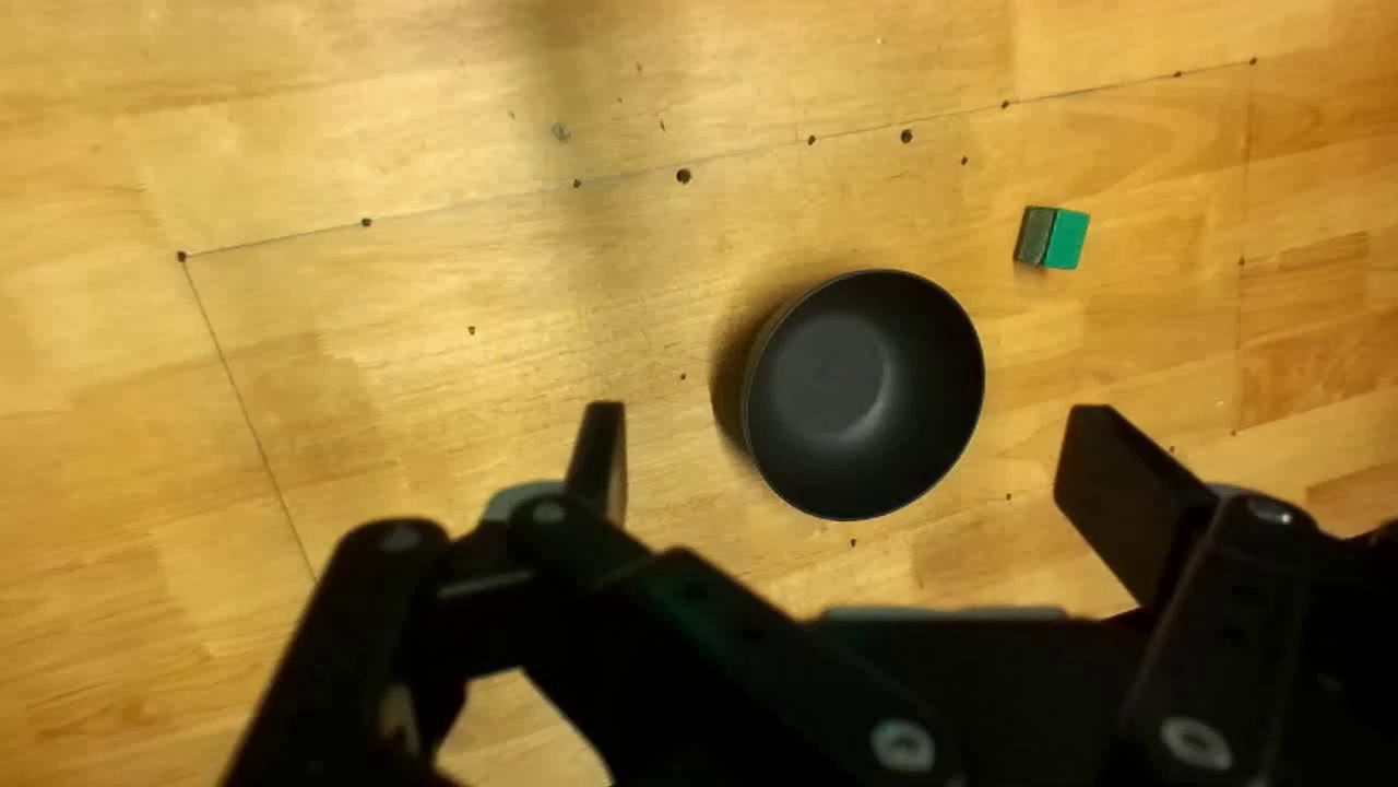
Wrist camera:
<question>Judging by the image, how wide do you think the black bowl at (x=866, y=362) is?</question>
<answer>Roughly 16.6 centimeters.</answer>
